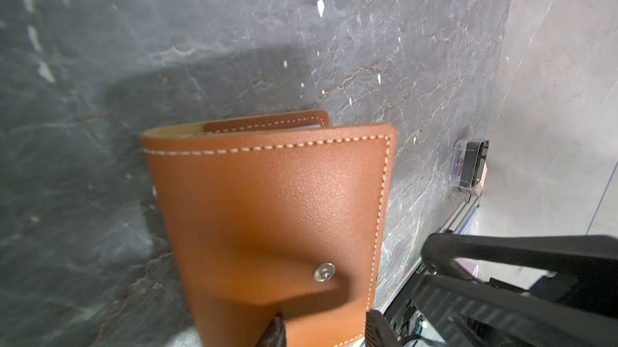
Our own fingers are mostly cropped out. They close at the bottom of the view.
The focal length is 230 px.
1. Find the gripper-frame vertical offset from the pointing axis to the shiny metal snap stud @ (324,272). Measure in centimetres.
Up by 2.2 cm
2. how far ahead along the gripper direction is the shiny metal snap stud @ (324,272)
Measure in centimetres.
0.7 cm
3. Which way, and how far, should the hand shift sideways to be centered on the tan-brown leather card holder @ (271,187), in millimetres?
Left by 16 mm
